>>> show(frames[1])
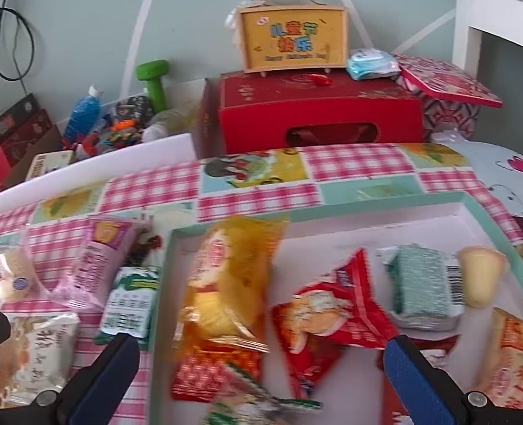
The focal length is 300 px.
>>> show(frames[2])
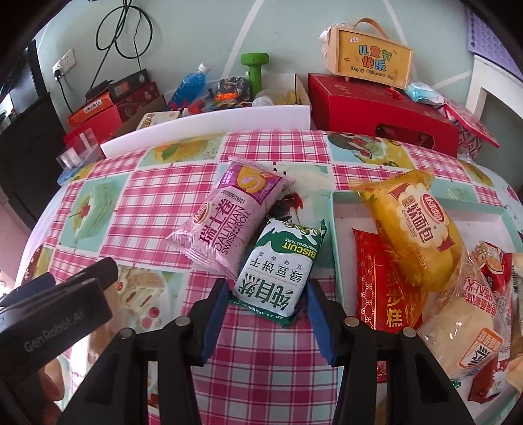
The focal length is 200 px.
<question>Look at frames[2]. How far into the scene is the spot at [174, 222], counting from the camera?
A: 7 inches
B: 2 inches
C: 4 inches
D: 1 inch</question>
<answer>A</answer>
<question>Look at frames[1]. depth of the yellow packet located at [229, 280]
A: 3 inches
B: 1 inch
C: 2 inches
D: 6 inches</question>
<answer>D</answer>
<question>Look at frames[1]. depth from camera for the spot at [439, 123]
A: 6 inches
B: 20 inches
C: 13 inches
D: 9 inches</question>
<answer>B</answer>
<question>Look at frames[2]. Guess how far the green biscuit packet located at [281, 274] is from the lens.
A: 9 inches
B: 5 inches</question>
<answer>B</answer>
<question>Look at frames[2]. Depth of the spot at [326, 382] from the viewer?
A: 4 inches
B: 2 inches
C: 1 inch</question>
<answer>A</answer>
